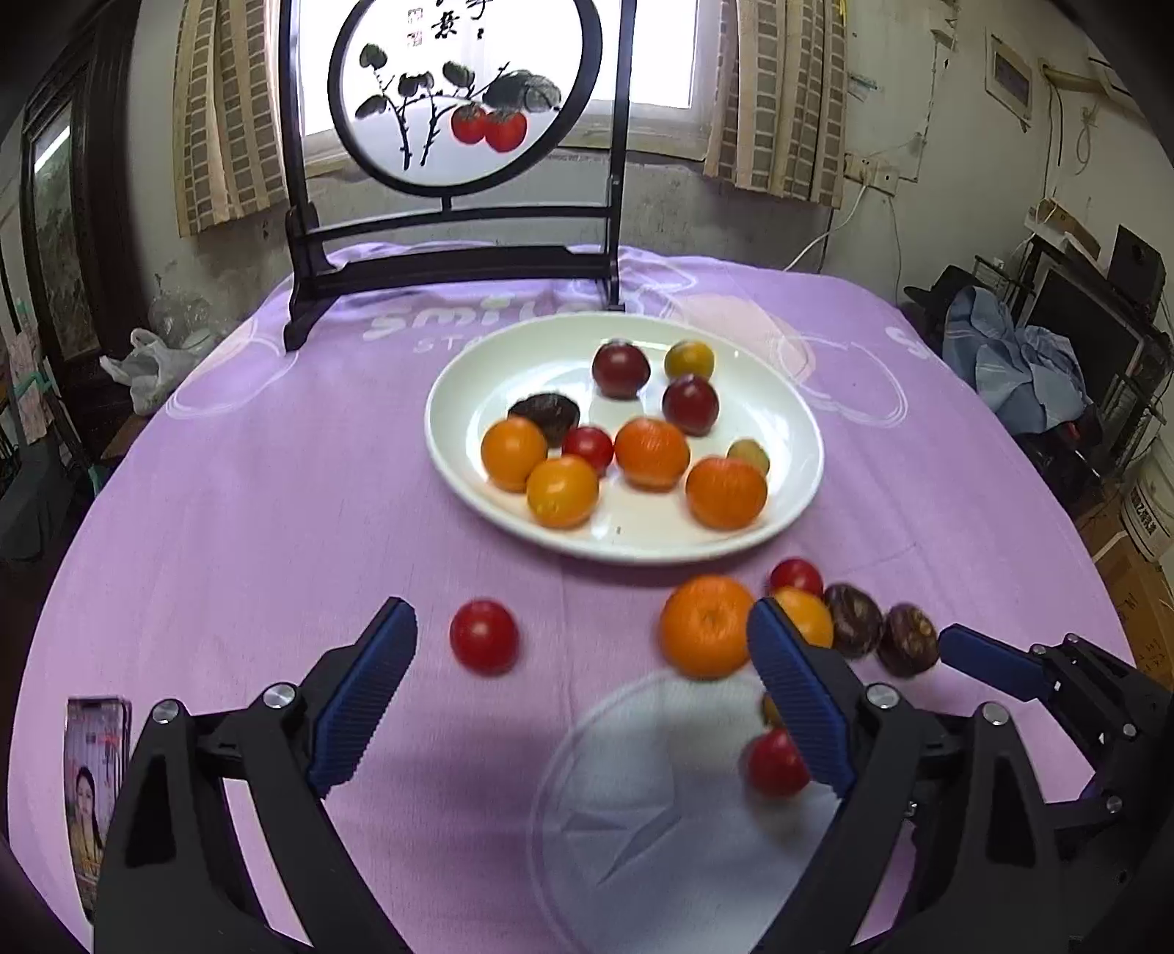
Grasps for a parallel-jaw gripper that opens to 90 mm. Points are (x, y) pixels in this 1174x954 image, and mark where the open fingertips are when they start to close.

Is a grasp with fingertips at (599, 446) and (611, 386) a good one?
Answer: No

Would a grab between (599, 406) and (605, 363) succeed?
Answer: Yes

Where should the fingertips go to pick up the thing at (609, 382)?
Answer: [[578, 381], [659, 381]]

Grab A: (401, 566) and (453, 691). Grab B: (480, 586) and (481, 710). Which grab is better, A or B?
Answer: B

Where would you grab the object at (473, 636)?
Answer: [[432, 659], [539, 628]]

